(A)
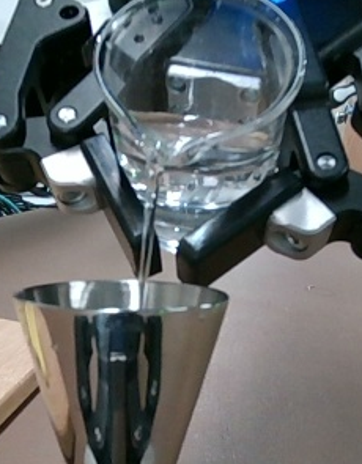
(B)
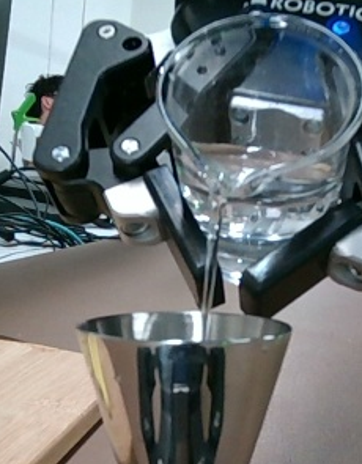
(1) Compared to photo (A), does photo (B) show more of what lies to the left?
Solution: yes
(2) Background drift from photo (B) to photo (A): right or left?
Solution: left
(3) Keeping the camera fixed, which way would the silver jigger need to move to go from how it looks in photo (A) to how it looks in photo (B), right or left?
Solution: right
